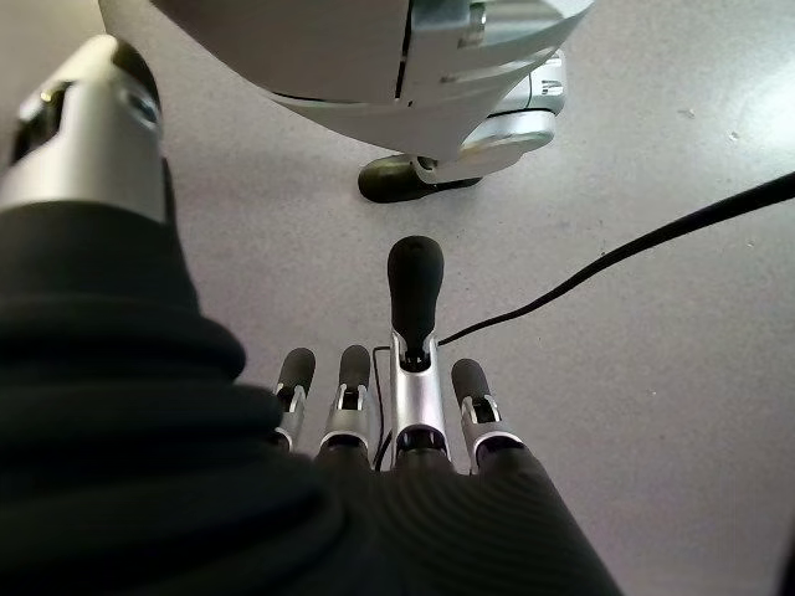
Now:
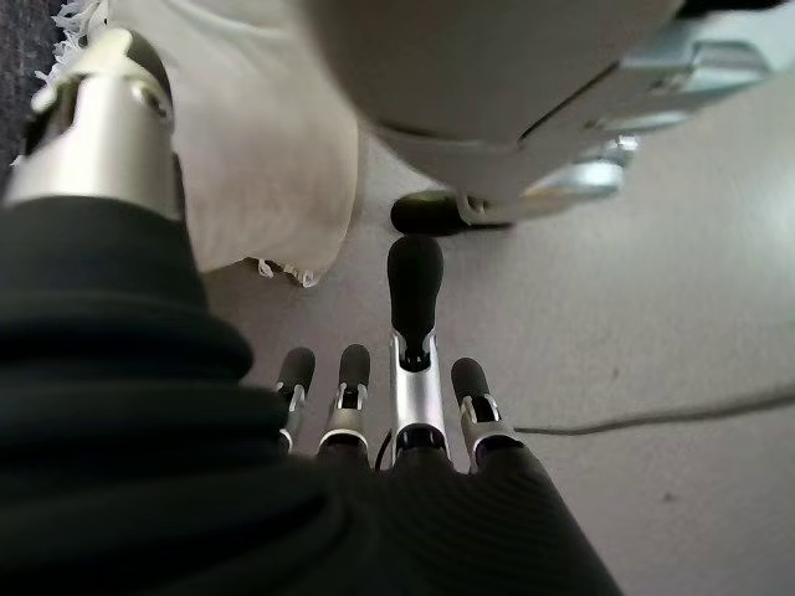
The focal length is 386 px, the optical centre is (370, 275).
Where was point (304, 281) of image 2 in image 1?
hidden
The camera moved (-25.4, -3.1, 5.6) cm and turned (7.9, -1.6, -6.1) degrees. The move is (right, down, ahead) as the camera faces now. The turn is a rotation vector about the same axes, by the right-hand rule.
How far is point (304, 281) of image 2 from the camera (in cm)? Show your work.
In image 1: hidden, so can't triangulate
Depth by eye ≈ 63.7 cm
